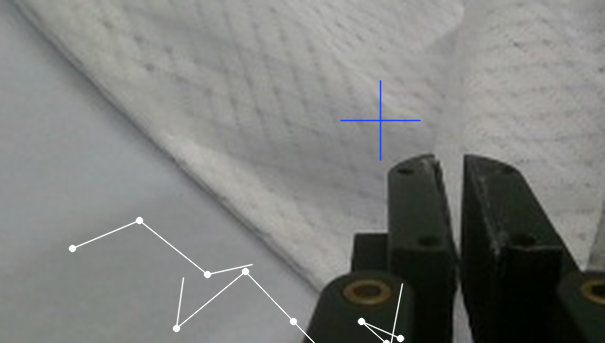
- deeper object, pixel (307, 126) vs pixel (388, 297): pixel (307, 126)
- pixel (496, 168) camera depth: 9.8 centimeters
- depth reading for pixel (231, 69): 15.4 centimeters
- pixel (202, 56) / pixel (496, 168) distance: 8.7 centimeters
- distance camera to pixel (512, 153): 15.0 centimeters
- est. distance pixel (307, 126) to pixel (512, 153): 5.6 centimeters
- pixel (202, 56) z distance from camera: 15.5 centimeters
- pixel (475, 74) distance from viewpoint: 16.2 centimeters
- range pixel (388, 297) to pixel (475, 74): 10.8 centimeters
